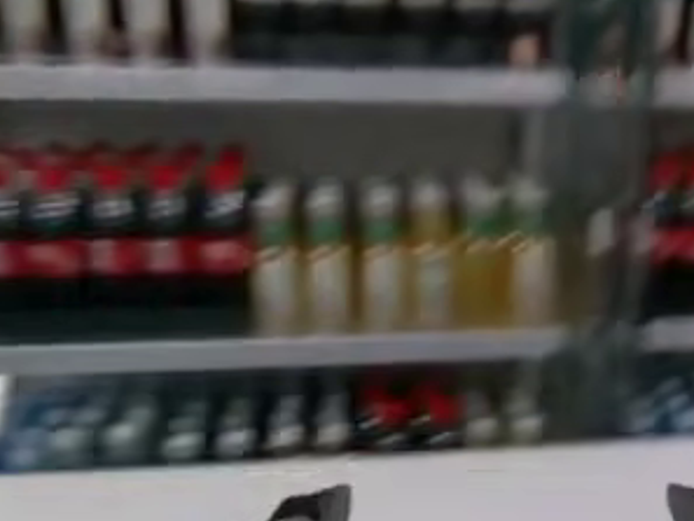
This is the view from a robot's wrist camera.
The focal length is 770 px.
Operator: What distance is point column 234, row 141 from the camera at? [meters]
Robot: 1.380 m.
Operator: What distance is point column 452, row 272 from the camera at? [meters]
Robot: 1.100 m.
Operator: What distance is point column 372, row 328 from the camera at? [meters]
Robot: 1.112 m.
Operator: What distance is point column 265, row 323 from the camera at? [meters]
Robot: 1.114 m.
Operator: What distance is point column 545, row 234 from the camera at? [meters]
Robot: 1.093 m.
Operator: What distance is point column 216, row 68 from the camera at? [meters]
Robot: 1.059 m.
